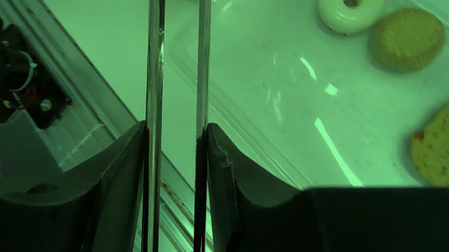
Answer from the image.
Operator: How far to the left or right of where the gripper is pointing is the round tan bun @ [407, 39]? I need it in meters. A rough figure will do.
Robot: right 0.22 meters
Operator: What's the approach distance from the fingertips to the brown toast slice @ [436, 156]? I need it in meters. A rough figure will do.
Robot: 0.07 meters
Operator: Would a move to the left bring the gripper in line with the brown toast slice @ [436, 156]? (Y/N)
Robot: N
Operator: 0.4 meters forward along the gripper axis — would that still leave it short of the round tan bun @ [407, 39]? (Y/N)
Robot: N
